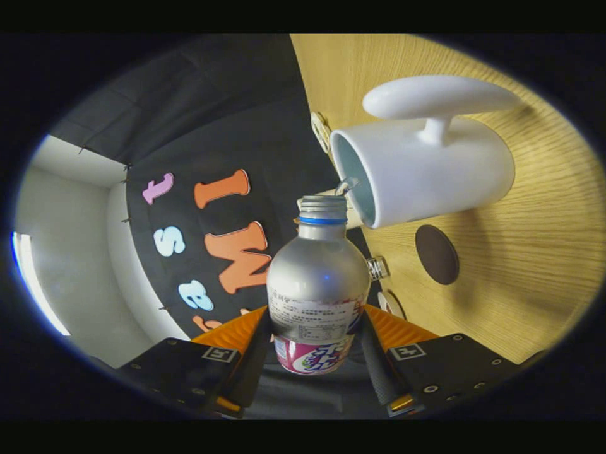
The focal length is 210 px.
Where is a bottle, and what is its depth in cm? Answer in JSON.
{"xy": [317, 279], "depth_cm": 9.9}
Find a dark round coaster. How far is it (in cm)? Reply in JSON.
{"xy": [432, 243], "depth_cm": 21.9}
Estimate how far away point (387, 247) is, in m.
0.430
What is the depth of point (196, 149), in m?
0.811
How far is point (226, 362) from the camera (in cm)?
6.5
